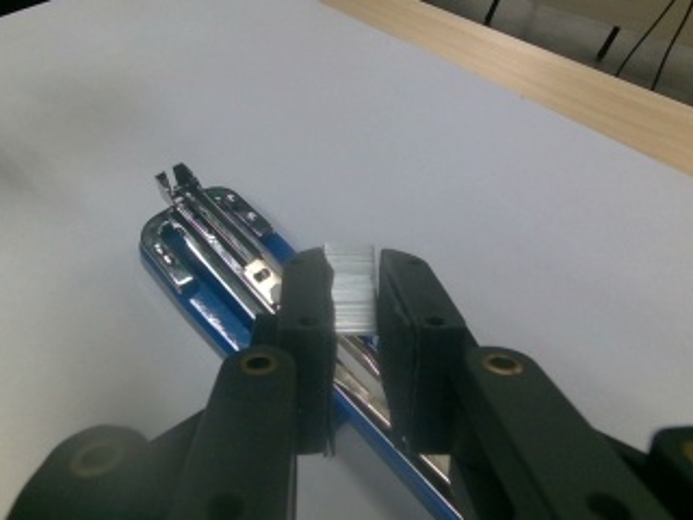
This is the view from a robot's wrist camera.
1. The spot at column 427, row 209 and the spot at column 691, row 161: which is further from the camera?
The farther one is the spot at column 691, row 161.
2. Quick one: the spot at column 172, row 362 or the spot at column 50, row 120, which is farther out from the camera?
The spot at column 50, row 120, I'd say.
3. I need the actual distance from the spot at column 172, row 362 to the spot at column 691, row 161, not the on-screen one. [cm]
Approximately 32.6 cm.
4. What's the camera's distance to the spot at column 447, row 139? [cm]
I'd say 28.5 cm.
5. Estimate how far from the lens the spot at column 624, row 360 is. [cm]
Approximately 19.8 cm.
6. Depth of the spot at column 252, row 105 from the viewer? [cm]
Roughly 30.9 cm from the viewpoint.
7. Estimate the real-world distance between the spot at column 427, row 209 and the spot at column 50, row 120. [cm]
Around 25.6 cm, point to point.
